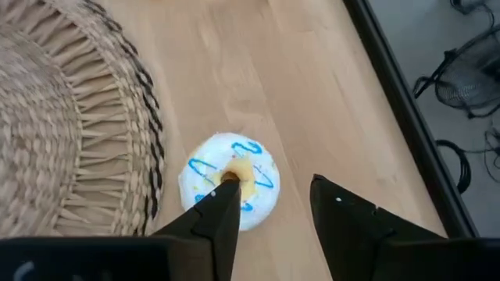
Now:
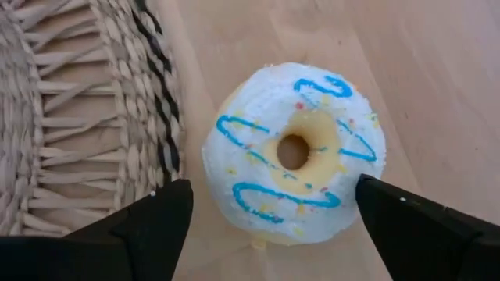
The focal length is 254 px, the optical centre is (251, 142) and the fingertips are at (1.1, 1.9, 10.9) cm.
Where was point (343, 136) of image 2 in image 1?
[256, 174]
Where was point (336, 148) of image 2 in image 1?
[253, 180]
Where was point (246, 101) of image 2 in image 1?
[205, 151]
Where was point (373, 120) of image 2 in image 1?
[272, 166]
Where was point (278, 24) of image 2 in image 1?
[227, 109]
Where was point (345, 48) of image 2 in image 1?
[265, 123]
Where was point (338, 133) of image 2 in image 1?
[254, 172]
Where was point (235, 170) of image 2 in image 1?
[197, 187]
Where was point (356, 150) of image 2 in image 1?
[263, 181]
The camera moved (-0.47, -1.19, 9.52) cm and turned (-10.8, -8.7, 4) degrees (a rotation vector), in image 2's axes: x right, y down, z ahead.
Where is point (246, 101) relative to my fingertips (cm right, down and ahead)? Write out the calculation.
In image 1: (205, 151)
Lens distortion: small
Corrected for the turn = (205, 151) rotated by (10.8, 8.7, -4) degrees = (243, 105)
Shift in y = 105 - 101 = 4 px, too small to triangulate
Depth ≈ 10.4 cm
Right of the camera = (x - centre x) × depth / focal length = (246 - 251) × 10.4 / 254 = -0.2 cm
Down from the camera = (y - centre y) × depth / focal length = (101 - 142) × 10.4 / 254 = -1.7 cm
From the fingertips = (right, down, depth) - fingertips = (-0.2, -1.7, 10.4) - (1.1, 1.9, 10.9) = (-1.3, -3.6, -0.5) cm
Between the fingers? no
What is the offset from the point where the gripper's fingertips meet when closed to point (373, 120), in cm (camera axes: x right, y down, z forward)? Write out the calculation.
In image 1: (272, 166)
Lens distortion: small
Corrected for the turn = (272, 166) rotated by (10.8, 8.7, -4) degrees = (312, 115)
Shift in x = 312 - 373 = -61 px
Pixels from centre = 312 - 251 = 61 px
Depth = (focal length × move right - pixels from centre × move ahead) / shift = (254 × (-0.47) - 61 × 9.52) / (-61) = (-119.38 - 580.72) / (-61) = -700.1 / (-61) = 11.5 cm
Right of the camera = (x - centre x) × depth / focal length = (373 - 251) × 11.5 / 254 = 5.5 cm
Down from the camera = (y - centre y) × depth / focal length = (120 - 142) × 11.5 / 254 = -1.0 cm
From the fingertips = (right, down, depth) - fingertips = (5.5, -1.0, 11.5) - (1.1, 1.9, 10.9) = (4.4, -2.9, 0.6) cm
Between the fingers? no
